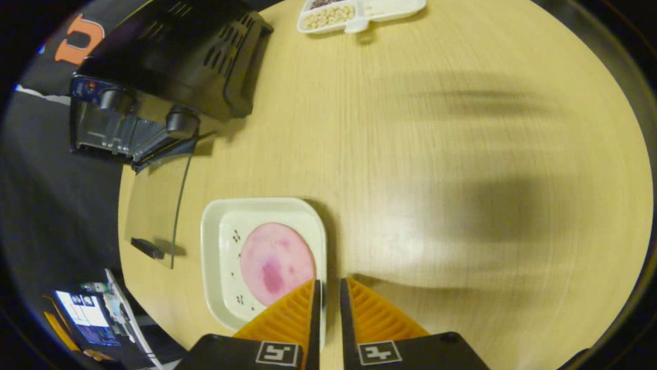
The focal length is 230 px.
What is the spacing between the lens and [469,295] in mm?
112

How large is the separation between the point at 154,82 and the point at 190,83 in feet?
0.13

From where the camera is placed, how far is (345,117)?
178 mm

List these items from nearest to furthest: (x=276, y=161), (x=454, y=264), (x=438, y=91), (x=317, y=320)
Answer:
(x=317, y=320) → (x=454, y=264) → (x=438, y=91) → (x=276, y=161)

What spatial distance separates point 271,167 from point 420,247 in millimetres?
148

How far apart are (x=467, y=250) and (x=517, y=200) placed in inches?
2.00

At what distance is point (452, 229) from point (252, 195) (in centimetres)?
17.6

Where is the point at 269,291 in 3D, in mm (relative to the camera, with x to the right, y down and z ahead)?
(-52, 105, 174)

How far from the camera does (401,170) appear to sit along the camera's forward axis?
0.494 feet

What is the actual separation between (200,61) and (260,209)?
0.18 meters

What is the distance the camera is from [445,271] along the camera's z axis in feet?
0.41

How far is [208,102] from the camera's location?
0.19 meters

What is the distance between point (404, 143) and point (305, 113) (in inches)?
3.82

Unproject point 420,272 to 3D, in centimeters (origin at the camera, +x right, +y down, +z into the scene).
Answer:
(6.1, 6.5, 13.2)

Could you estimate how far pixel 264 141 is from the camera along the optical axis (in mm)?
216

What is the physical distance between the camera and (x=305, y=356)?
6.1 centimetres

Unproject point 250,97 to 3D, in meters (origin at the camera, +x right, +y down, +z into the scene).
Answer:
(-0.091, -0.116, 0.238)

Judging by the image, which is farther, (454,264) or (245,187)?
(245,187)

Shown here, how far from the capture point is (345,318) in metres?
0.10

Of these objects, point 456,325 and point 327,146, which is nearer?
point 456,325

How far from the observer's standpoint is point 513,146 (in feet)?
0.38

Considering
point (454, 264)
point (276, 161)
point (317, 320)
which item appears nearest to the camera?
point (317, 320)

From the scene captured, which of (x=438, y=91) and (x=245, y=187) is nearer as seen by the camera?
(x=438, y=91)
